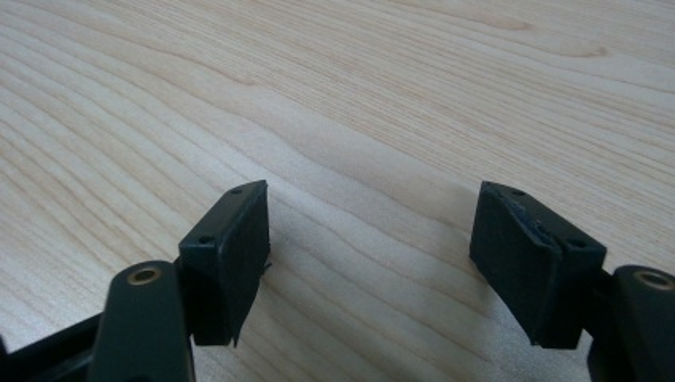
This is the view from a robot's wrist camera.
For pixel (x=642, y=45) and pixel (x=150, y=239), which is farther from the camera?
pixel (x=642, y=45)

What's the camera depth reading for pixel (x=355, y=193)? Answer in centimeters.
11.6

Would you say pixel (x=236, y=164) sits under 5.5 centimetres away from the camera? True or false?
False.

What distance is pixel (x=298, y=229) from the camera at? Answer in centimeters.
11.0

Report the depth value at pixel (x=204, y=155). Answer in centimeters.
12.5

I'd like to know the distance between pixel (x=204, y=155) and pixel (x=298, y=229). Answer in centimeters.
4.6

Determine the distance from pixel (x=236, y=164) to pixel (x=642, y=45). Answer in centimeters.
18.0

